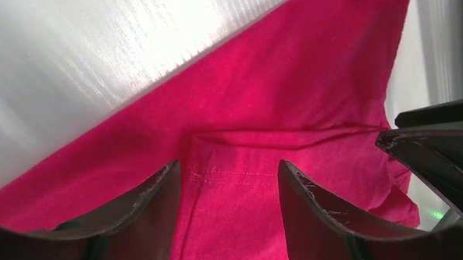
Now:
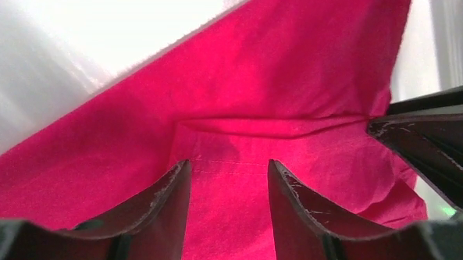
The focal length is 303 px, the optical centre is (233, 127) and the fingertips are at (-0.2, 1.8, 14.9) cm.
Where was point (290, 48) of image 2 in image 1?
[295, 64]
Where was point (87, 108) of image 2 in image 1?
[109, 124]
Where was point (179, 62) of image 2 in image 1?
[195, 79]
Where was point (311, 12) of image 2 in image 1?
[314, 31]
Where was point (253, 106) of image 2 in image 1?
[262, 119]
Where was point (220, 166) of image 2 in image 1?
[232, 177]
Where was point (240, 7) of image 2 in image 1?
[250, 26]
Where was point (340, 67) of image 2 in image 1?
[340, 82]
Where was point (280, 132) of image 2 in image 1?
[287, 143]
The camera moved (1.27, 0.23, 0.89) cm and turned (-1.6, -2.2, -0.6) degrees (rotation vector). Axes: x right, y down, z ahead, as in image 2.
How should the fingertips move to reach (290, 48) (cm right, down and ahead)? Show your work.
Match in image 1: (295, 64)
Lens distortion: small
With the camera's turn undone = (295, 64) rotated by (1.6, 2.2, 0.6) degrees = (308, 55)
Disparity in x = 308 - 290 = 18 px
Pixels from centre = 308 - 233 = 75 px
Depth = (focal length * move right - pixels from centre * move ahead) / disparity = (303 * 1.27 - 75 * 0.89) / 18 = (384.81 - 66.75) / 18 = 318.06 / 18 = 17.7 cm
Right of the camera = (x - centre x) * depth / focal length = (290 - 233) * 17.7 / 303 = 3.3 cm
Down from the camera = (y - centre y) * depth / focal length = (48 - 127) * 17.7 / 303 = -4.6 cm
Offset = (right, down, depth) - fingertips = (3.3, -4.6, 17.7) - (-0.2, 1.8, 14.9) = (3.5, -6.4, 2.8) cm
Between the fingers? no
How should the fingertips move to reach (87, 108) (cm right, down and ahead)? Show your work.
Match in image 1: (109, 124)
Lens distortion: small
With the camera's turn undone = (109, 124) rotated by (1.6, 2.2, 0.6) degrees = (122, 114)
Disparity in x = 122 - 87 = 35 px
Pixels from centre = 122 - 233 = -111 px
Depth = (focal length * move right - pixels from centre * move ahead) / disparity = (303 * 1.27 - (-111) * 0.89) / 35 = (384.81 - (-98.79)) / 35 = 483.6 / 35 = 13.8 cm
Right of the camera = (x - centre x) * depth / focal length = (87 - 233) * 13.8 / 303 = -6.6 cm
Down from the camera = (y - centre y) * depth / focal length = (108 - 127) * 13.8 / 303 = -0.9 cm
Offset = (right, down, depth) - fingertips = (-6.6, -0.9, 13.8) - (-0.2, 1.8, 14.9) = (-6.4, -2.7, -1.1) cm
Between the fingers? no
